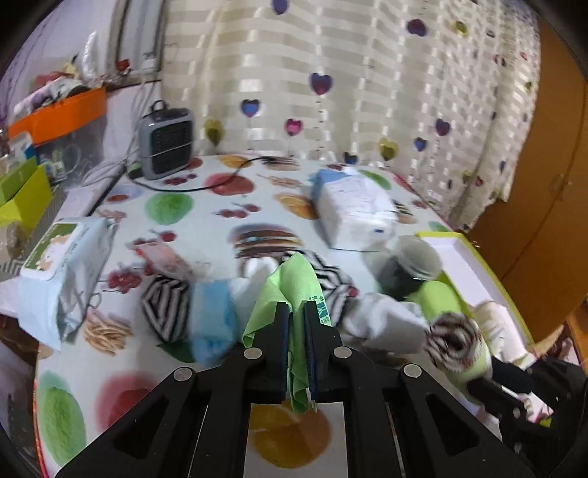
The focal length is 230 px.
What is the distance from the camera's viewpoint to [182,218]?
0.993 feet

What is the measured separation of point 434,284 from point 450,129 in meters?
0.715

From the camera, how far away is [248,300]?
186mm

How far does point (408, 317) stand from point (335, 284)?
0.259ft

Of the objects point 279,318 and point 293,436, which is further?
point 293,436

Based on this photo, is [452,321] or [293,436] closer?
[452,321]

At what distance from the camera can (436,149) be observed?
25.32 inches

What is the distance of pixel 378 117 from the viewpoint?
0.524 m

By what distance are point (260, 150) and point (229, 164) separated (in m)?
0.102

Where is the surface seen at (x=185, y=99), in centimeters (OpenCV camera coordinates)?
(-23.6, -32.8, 37.3)

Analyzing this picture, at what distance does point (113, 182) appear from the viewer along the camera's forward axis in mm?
354

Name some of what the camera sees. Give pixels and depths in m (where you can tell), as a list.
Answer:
- grey heater [165,143]: 0.333 m
- blue cloth [213,316]: 0.168 m
- tissue pack [357,210]: 0.277 m
- bright green cloth [290,291]: 0.137 m
- wipes pack [63,265]

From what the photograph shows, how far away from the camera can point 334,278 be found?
0.220m

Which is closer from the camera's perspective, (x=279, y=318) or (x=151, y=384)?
(x=279, y=318)

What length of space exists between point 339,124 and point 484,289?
0.528 metres

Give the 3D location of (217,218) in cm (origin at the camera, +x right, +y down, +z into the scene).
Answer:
(-11.1, -4.6, 31.8)

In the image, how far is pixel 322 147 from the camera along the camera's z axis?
0.590m

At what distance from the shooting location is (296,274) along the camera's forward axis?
142 millimetres
